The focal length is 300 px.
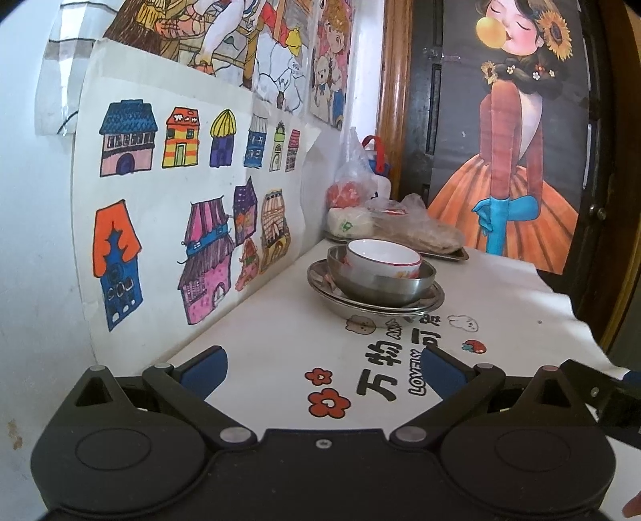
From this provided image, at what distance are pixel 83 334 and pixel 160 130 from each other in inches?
5.68

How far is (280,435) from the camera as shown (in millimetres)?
60

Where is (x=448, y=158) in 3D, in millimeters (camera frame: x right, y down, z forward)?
(414, -390, 872)

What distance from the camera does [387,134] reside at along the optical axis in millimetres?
697

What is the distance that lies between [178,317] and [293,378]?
0.362ft

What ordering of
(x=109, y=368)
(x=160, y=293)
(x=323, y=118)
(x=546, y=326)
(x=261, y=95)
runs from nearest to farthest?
(x=109, y=368) < (x=160, y=293) < (x=261, y=95) < (x=546, y=326) < (x=323, y=118)

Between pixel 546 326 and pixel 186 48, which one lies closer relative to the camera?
pixel 186 48

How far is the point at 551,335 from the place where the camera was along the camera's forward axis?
31.7 centimetres

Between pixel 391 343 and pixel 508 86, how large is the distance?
100.3 cm

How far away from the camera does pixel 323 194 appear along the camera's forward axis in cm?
60.1

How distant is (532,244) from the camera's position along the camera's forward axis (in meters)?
0.89

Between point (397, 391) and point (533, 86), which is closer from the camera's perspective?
point (397, 391)

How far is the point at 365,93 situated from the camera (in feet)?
2.22

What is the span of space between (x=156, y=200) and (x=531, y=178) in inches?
42.64

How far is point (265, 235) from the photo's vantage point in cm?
36.8

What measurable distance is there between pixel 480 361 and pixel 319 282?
19.7cm

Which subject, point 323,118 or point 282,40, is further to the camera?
point 323,118

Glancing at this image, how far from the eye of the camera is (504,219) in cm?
88.8

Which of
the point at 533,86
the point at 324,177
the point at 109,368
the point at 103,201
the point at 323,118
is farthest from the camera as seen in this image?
the point at 533,86

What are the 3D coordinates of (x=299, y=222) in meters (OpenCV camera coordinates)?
(-0.037, -0.085, 0.464)

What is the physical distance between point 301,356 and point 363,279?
0.10m

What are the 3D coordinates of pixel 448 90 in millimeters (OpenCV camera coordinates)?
(415, -616, 786)

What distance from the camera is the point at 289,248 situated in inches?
17.22
